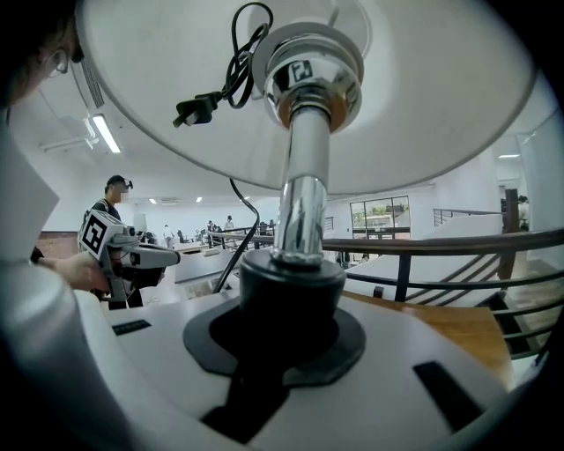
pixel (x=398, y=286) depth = 539 millimetres
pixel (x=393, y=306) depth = 464 millimetres
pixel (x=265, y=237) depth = 1441 millimetres
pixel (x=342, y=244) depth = 780 millimetres
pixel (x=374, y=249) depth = 640 millimetres
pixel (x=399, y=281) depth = 538 millimetres
